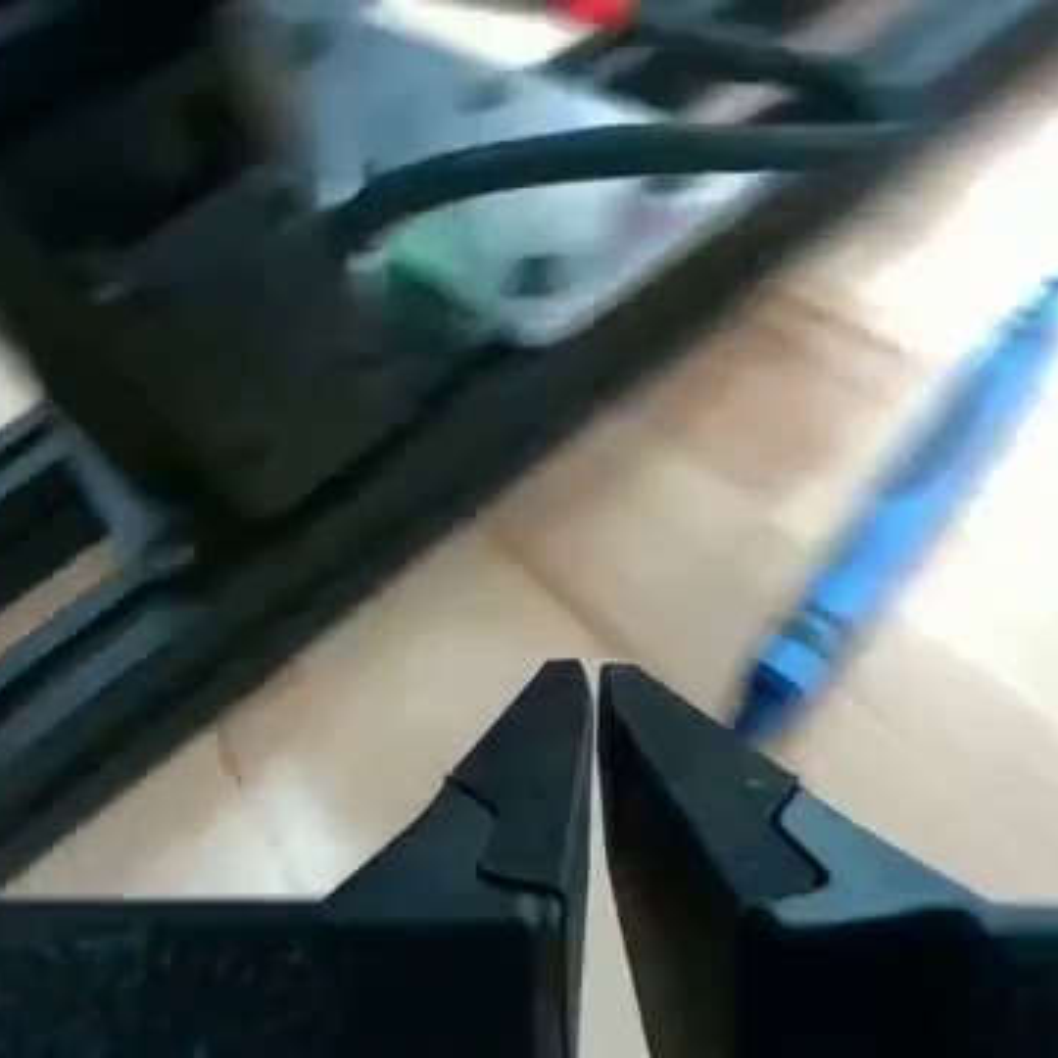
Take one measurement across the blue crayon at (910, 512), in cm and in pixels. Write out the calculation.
Real size: about 1.1 cm
Endpoints: (876, 487), (941, 534)
Size in pixels = sqrt((941 - 876)^2 + (534 - 487)^2) = 80 px
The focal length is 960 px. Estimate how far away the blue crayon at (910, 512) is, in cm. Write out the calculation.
Distance from the camera = focal length * real size / size in pixels = 960 * 1.1 / 80 = 13.2 cm
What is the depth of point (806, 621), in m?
0.130
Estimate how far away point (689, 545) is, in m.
0.145
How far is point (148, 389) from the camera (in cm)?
11.7
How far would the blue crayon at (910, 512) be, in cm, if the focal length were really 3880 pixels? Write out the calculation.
Distance from the camera = focal length * real size / size in pixels = 3880 * 1.1 / 80 = 53.4 cm
